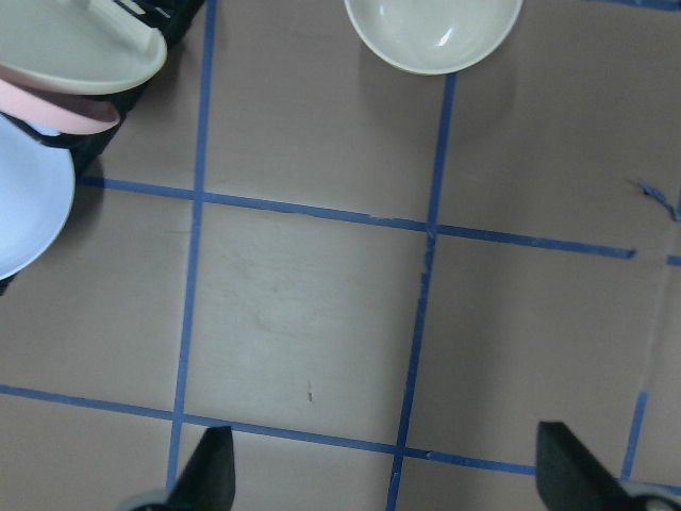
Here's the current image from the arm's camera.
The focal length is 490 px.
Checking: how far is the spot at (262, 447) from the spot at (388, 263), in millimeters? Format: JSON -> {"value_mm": 243}
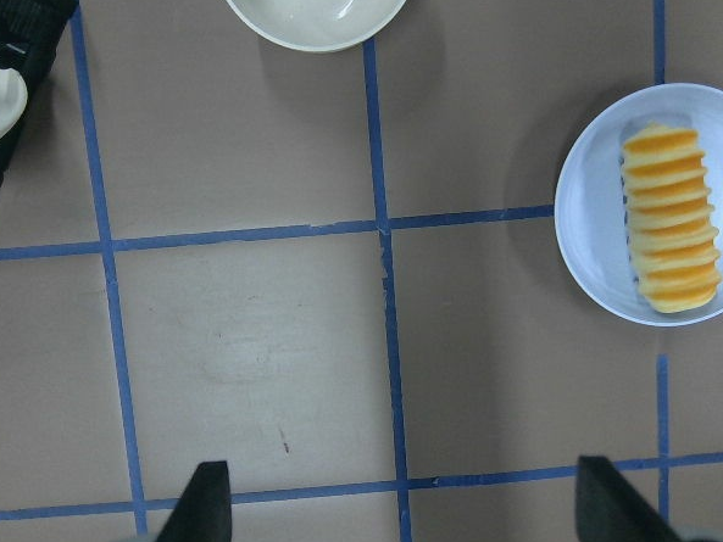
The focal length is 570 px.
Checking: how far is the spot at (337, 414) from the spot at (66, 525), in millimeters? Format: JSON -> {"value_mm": 271}
